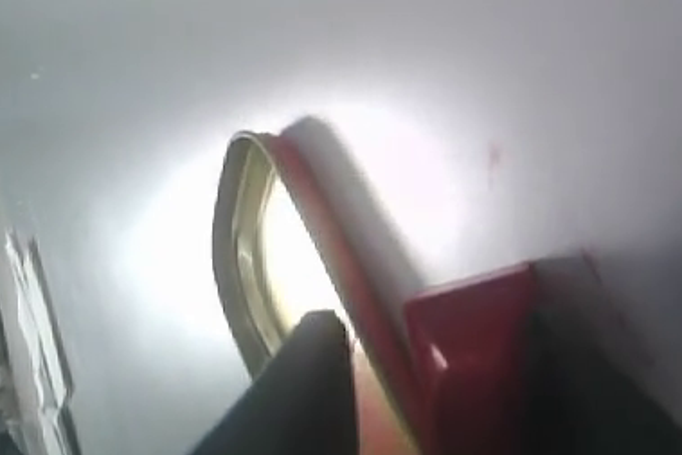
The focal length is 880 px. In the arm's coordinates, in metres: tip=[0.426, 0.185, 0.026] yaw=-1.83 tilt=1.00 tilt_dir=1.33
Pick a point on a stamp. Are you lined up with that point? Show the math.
Stamp: at (477, 446)
Where the gripper would land, going straight down: (507, 368)
Offset right in the picture ≈ 0.017 m (measured parallel to the ground, though from here the point appears left of the landing spot)
Offset up in the picture ≈ 0.006 m (measured parallel to the ground, though from here the point appears below the landing spot)
Picture right, in the arm's axes = (cos(yaw), sin(yaw)) = (cos(-1.83), sin(-1.83)) = (-0.256, -0.967)
Picture up, in the arm's axes = (-sin(yaw), cos(yaw)) = (0.967, -0.256)
Move = offset right × picture right + offset up × picture up = 0.017 × (-0.256, -0.967) + 0.006 × (0.967, -0.256) = (0.001, -0.018) m
Target = tip + move = (0.426, 0.185) + (0.001, -0.018) = (0.427, 0.167) m
Length of the move = √(0.001² + (-0.018)²) = 0.018 m
Lined up (within 0.02 m)? 0.018 < 0.02, so yes
